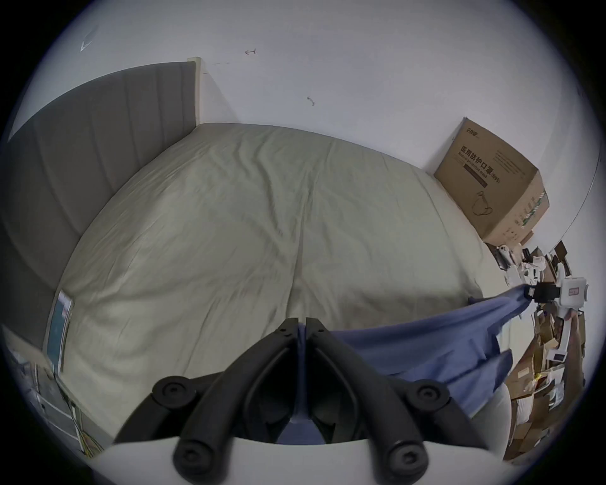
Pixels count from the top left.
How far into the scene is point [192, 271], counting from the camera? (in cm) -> Roughly 24.8 cm from the viewpoint.
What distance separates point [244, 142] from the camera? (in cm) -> Depth: 57.9 cm.
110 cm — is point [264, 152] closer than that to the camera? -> Yes.
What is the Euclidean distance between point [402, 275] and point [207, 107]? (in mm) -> About 1096 mm.
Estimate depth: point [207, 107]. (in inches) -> 26.3 in, roughly.
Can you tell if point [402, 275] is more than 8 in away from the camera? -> Yes.
